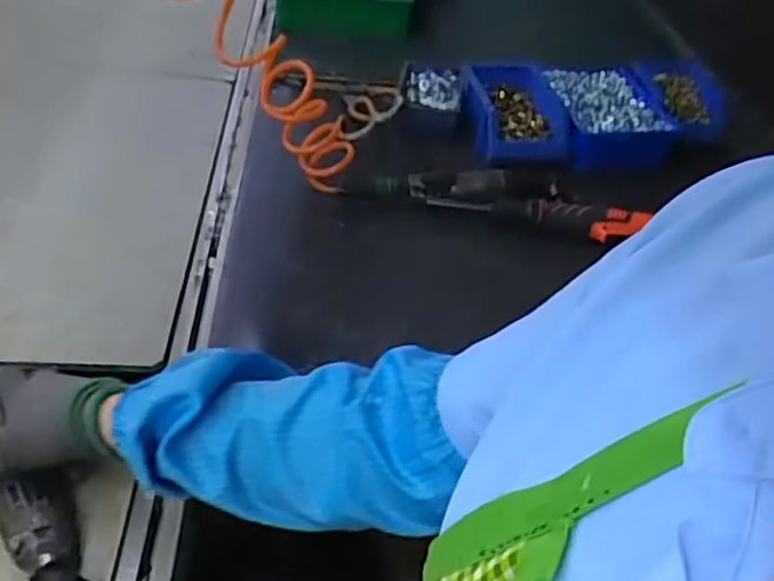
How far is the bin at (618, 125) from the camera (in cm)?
102.9
